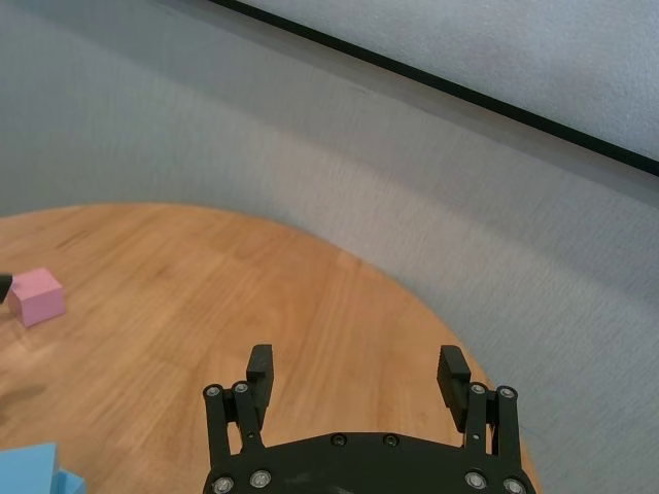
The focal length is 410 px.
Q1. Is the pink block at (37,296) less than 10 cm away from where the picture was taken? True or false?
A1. false

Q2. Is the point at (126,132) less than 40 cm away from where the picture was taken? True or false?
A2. false

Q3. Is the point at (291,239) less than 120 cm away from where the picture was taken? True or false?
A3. true

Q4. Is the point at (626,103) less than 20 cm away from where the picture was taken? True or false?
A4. false

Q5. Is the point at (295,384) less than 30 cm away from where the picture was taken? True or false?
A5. false

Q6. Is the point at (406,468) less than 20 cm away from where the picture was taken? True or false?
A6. true

